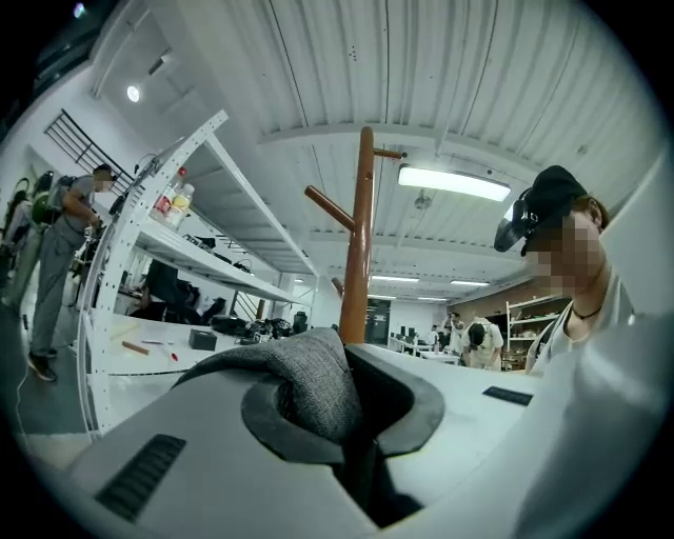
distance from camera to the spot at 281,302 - 215.1 centimeters
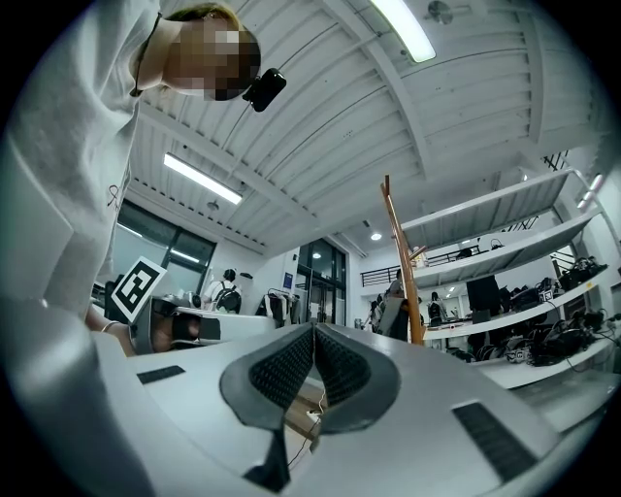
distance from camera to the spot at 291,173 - 190.7 centimeters
